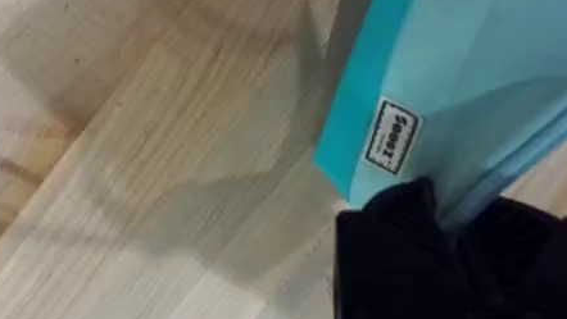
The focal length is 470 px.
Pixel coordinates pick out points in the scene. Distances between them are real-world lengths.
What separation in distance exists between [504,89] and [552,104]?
18 millimetres

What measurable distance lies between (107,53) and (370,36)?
109mm

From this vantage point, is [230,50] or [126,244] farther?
[126,244]

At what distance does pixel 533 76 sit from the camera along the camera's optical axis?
0.158 metres

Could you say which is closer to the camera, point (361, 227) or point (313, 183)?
point (361, 227)

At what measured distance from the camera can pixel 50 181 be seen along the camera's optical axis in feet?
0.698

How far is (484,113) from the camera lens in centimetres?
16.6

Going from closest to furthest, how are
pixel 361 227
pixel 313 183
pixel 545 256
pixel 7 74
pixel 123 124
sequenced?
1. pixel 545 256
2. pixel 361 227
3. pixel 7 74
4. pixel 123 124
5. pixel 313 183

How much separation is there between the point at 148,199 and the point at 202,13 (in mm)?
91

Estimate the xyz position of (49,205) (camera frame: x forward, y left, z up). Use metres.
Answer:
(0.217, 0.103, -0.020)

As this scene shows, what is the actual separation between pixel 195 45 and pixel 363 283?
5.15 inches

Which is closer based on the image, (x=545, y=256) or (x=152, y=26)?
(x=545, y=256)

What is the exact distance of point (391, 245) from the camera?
0.143m

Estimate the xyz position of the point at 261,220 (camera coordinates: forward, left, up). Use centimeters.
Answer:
(25.7, 1.2, -3.4)

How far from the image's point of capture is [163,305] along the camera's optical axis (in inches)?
10.12

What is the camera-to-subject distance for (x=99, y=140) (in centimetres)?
21.2

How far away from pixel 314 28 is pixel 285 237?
116 mm

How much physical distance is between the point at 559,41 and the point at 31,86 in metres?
0.201

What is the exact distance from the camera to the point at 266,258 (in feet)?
0.877

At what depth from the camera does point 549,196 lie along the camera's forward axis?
0.333 metres

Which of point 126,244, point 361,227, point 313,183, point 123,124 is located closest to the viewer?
point 361,227

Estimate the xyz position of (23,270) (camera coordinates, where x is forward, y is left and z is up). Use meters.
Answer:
(0.225, 0.117, -0.051)

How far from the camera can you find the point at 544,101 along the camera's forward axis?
153 mm
